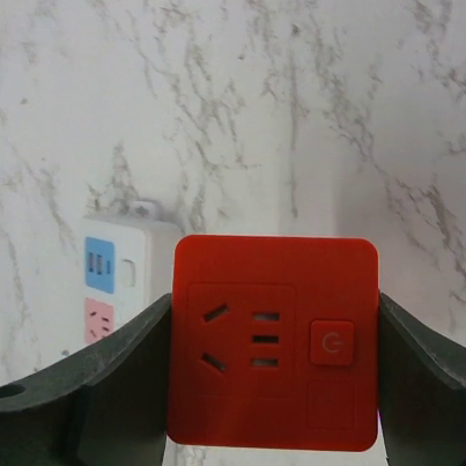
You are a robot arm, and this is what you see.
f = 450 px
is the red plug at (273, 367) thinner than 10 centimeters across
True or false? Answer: true
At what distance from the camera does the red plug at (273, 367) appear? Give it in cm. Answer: 12.5 centimeters, roughly.
